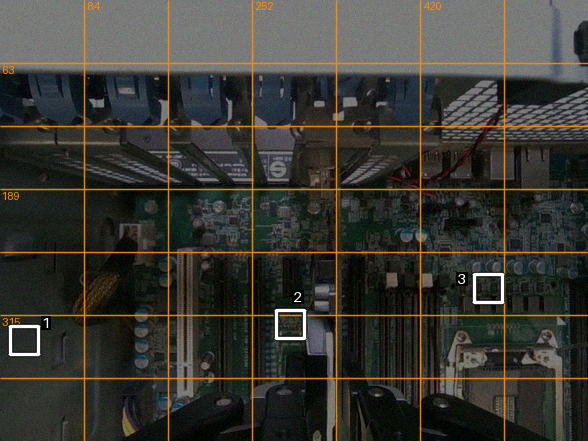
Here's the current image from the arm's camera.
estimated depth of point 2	0.22 metres
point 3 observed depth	0.23 metres
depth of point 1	0.14 metres
